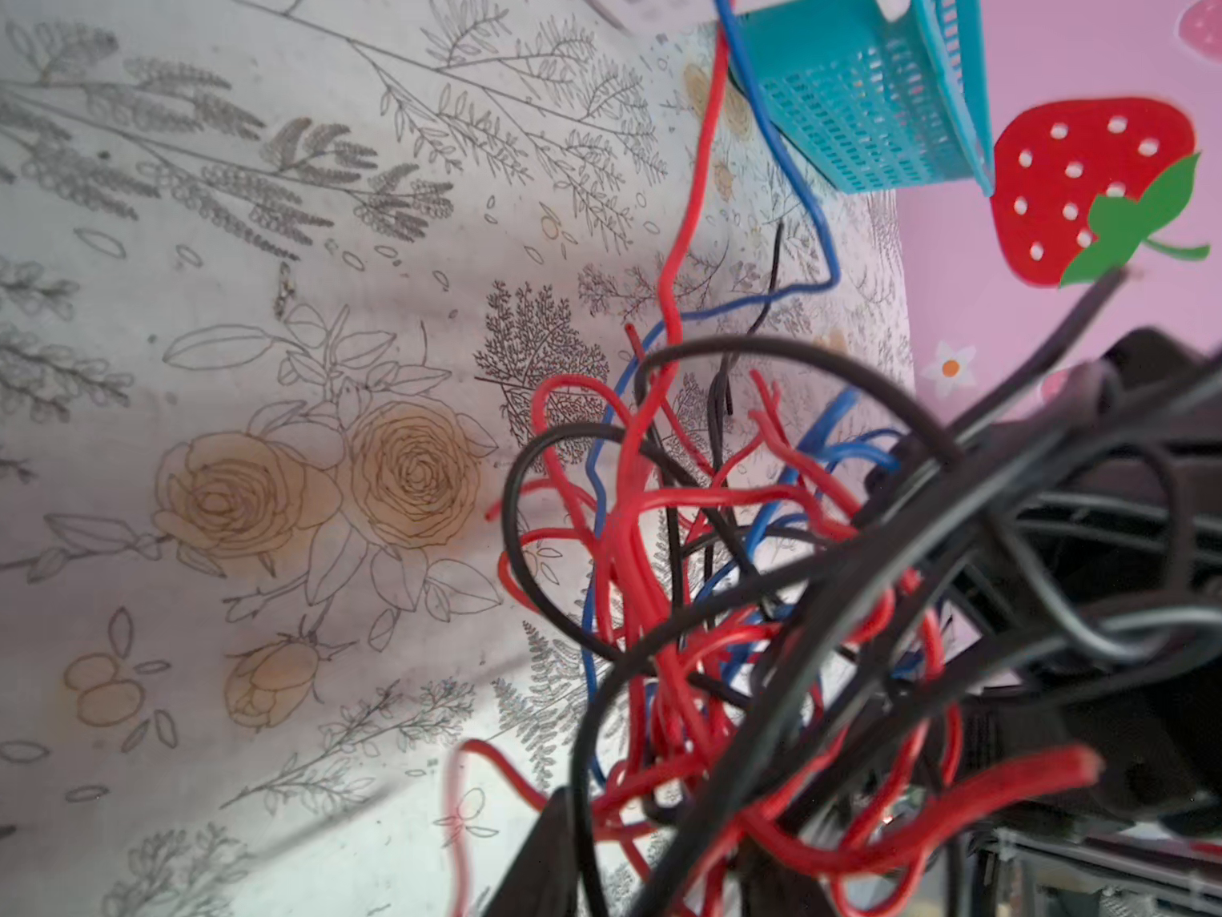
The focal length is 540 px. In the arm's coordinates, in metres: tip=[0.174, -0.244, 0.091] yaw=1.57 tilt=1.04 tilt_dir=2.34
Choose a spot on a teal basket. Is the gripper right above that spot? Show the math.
Teal basket: pixel (872, 88)
Spot straight below the gripper: (417, 745)
Offset right in the picture ≈ 0.190 m
Offset up in the picture ≈ 0.294 m
Picture right, in the arm's axes = (cos(yaw), sin(yaw)) = (cos(1.57), sin(1.57)) = (0.001, 1.000)
Picture up, in the arm's axes = (-sin(yaw), cos(yaw)) = (-1.000, 0.001)
Move = offset right · picture right + offset up · picture up = 0.190 · (0.001, 1.000) + 0.294 · (-1.000, 0.001) = (-0.294, 0.190) m
Goal = tip + move = (0.174, -0.244) + (-0.294, 0.190) = (-0.120, -0.054) m
Distance to move = √((-0.294)² + 0.190²) = 0.350 m
Lined up (within 0.02 m)? 0.350 ≥ 0.02, so no
